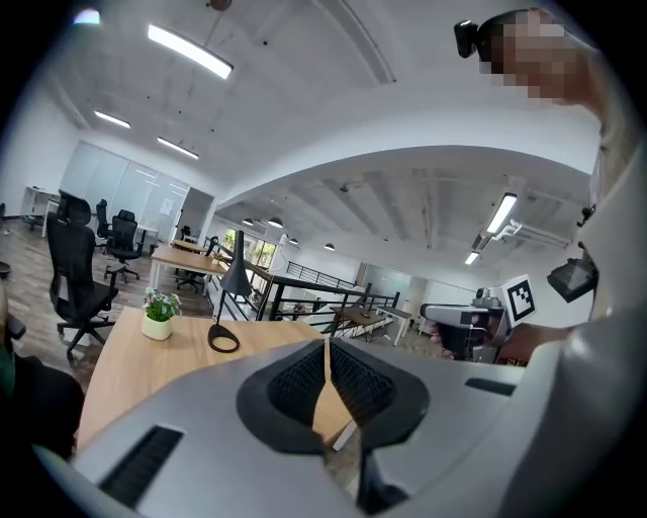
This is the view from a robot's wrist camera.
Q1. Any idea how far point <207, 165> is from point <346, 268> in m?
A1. 6.78 m.

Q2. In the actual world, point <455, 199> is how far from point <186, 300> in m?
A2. 5.44 m.

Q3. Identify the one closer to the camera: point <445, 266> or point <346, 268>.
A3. Point <445, 266>.

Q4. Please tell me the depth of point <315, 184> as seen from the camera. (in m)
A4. 4.18 m.

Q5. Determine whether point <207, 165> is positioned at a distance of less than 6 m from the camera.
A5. Yes.

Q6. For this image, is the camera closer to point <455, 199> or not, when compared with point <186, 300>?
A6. No.

